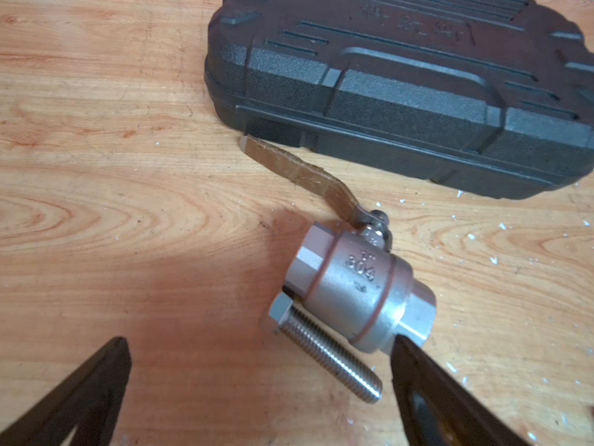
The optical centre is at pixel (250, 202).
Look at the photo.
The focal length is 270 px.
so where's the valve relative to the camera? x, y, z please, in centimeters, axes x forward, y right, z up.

12.0, 4.5, -3.7

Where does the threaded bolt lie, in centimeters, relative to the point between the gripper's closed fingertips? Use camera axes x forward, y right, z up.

3.7, 3.4, -2.0

